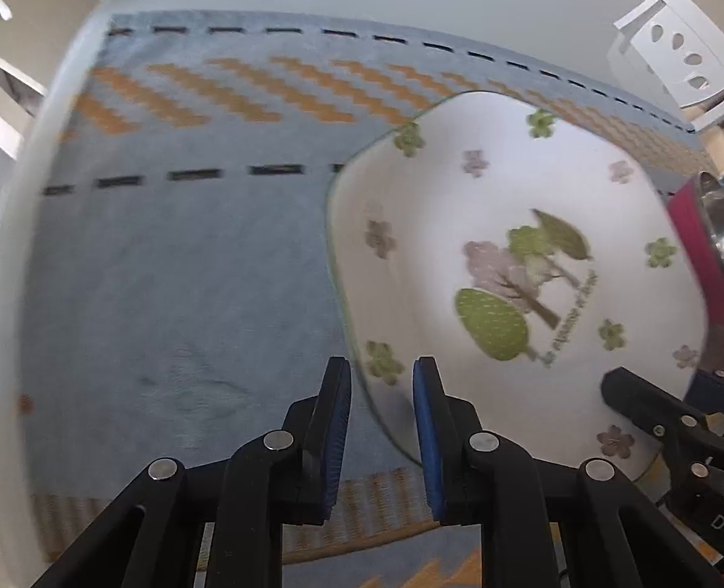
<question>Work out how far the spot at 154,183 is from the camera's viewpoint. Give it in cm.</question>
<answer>The depth is 15.4 cm.</answer>
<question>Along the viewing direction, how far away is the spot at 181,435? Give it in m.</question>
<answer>It's roughly 0.125 m from the lens.</answer>
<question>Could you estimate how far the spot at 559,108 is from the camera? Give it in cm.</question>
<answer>Estimated at 25.9 cm.</answer>
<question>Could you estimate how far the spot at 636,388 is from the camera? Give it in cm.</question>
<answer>It's about 12.6 cm away.</answer>
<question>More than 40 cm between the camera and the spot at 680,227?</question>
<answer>Nope.</answer>
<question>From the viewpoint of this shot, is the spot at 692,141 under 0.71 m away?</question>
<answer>Yep.</answer>
